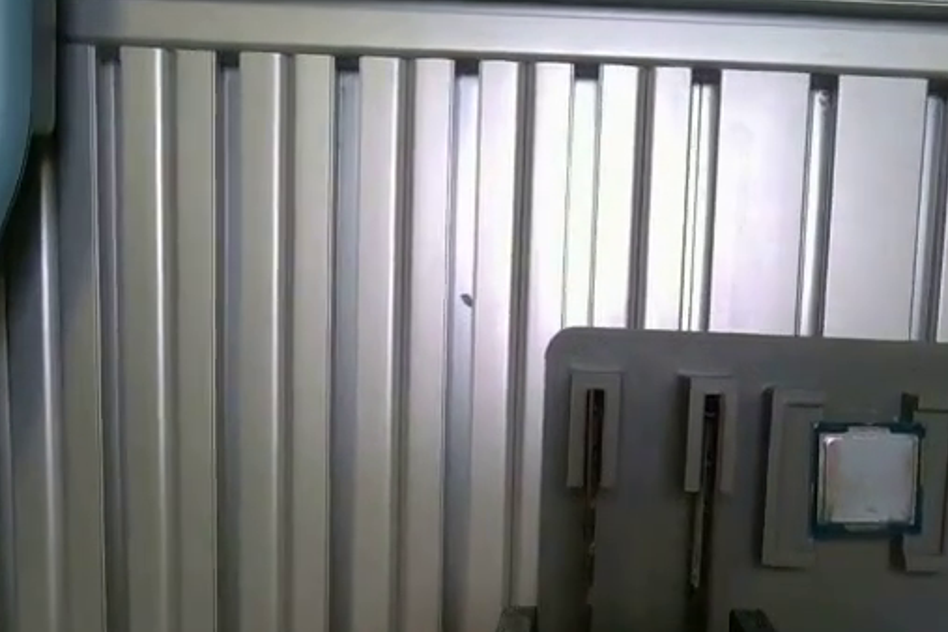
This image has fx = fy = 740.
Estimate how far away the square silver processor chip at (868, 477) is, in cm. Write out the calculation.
Real size ≈ 3.5 cm
Endpoints: (867, 531), (869, 424)
Apparent size = √((869 − 867)² + (531 − 424)²) = 107 px
Depth = focal length × real size / apparent size = 740 × 3.5 / 107 = 24.2 cm
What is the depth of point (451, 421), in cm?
25.5
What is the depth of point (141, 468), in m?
0.255
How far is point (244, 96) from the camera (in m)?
0.243
